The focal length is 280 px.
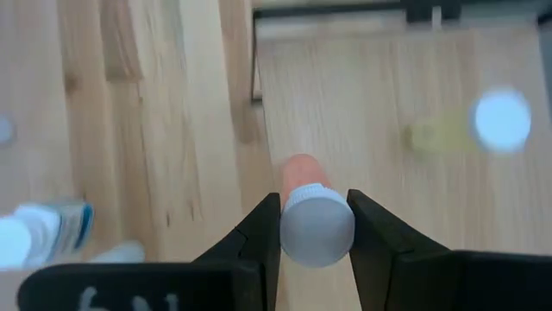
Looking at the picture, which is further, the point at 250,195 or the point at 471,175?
the point at 250,195

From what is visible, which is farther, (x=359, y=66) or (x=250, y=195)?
(x=250, y=195)

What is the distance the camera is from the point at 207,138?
0.315 meters

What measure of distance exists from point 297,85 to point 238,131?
15.4 centimetres

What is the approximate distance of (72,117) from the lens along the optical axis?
301 millimetres

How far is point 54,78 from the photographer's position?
0.301 meters

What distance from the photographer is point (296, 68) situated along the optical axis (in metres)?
0.177

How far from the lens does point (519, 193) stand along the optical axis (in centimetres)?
18.6

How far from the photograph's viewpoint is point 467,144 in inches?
5.32

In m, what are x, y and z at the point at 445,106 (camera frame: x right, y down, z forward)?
(0.110, -0.034, 0.186)

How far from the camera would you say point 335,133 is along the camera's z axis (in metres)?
0.178

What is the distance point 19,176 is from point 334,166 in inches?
13.04

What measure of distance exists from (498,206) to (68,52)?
0.425 meters

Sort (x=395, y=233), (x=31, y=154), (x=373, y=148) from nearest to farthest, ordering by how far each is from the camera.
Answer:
(x=395, y=233), (x=373, y=148), (x=31, y=154)

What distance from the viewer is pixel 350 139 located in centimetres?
17.9

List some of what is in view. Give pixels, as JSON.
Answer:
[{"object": "orange bottle", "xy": [301, 176]}]

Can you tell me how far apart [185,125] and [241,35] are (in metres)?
0.124

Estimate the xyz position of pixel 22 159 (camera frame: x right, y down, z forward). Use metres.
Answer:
(-0.274, 0.002, 0.294)
